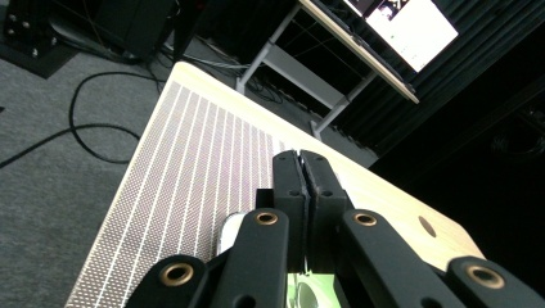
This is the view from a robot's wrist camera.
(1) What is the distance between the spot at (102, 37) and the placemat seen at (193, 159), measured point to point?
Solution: around 139.1cm
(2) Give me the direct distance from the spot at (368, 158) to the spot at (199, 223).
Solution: around 274.7cm
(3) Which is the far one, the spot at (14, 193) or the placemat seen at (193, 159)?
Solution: the spot at (14, 193)
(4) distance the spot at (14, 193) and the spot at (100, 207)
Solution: around 21.1cm
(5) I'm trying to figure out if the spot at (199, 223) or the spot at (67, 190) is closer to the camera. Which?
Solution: the spot at (199, 223)
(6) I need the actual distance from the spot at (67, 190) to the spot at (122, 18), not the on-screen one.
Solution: around 85.8cm
